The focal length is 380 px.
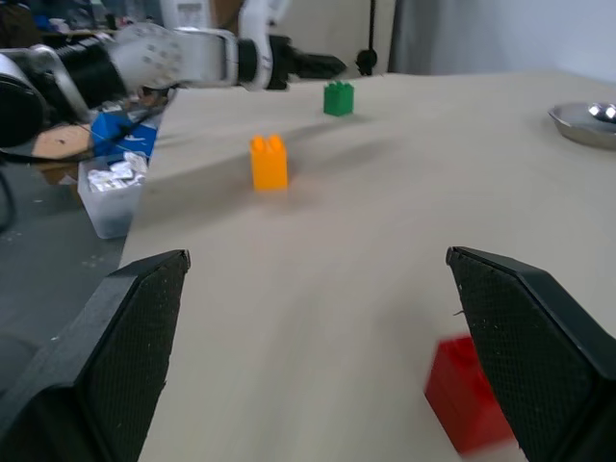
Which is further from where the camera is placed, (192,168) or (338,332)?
(192,168)

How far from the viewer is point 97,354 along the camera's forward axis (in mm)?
57

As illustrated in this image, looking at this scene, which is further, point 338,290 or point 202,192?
point 202,192

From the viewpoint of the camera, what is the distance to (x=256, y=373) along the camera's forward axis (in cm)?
19.3

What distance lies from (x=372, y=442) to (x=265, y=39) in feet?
1.262

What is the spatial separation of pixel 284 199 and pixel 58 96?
21.3 cm

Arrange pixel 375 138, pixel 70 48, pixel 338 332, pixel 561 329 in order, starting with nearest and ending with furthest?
pixel 561 329 → pixel 338 332 → pixel 70 48 → pixel 375 138

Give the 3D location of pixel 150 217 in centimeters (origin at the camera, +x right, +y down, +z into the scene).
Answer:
(-12.8, -1.0, 32.2)

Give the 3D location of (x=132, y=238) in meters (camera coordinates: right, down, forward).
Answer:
(-0.132, 0.007, 0.296)

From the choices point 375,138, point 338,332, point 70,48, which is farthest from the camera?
point 375,138

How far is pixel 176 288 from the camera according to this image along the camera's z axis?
9.1 centimetres

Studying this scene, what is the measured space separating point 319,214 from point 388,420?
0.185 metres

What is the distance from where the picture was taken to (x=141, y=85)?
36.1 cm

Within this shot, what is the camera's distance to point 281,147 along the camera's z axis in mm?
340

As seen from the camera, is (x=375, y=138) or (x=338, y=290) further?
(x=375, y=138)

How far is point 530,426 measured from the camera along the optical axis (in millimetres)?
69

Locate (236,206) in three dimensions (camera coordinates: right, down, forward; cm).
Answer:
(-5.7, -2.0, 33.8)

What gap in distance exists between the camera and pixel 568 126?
17.95 inches

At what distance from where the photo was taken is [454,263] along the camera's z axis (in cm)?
10.3

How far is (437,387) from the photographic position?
169 millimetres

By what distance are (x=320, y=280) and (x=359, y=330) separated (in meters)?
0.048

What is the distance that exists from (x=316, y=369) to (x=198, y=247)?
0.453 feet

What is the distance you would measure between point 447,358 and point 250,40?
37.0 cm
